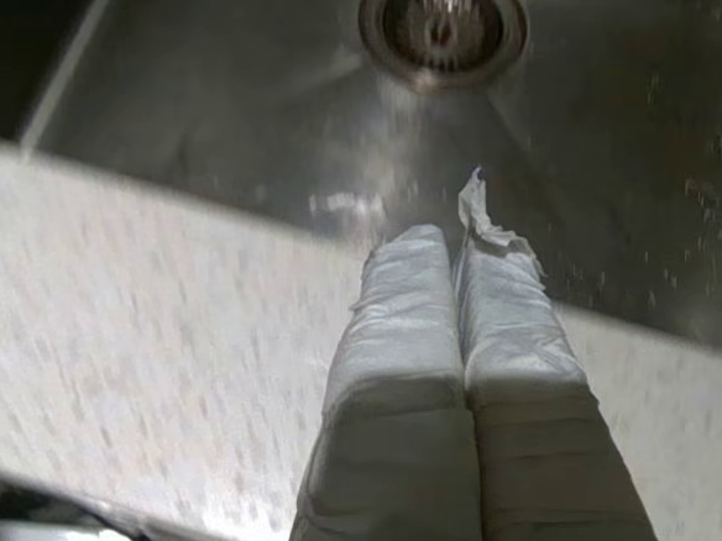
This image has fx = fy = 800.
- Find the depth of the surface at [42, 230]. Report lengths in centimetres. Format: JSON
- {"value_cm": 25.5}
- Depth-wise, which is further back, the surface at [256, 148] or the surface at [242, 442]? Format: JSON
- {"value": "surface at [256, 148]"}
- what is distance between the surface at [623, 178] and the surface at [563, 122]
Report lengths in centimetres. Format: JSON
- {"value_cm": 5.6}
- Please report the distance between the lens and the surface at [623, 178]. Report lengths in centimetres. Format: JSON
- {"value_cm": 53.2}
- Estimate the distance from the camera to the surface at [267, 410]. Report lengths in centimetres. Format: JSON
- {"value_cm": 23.6}
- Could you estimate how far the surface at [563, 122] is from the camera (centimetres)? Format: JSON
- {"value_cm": 54.6}
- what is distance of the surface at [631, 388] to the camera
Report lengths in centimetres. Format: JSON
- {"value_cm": 24.4}
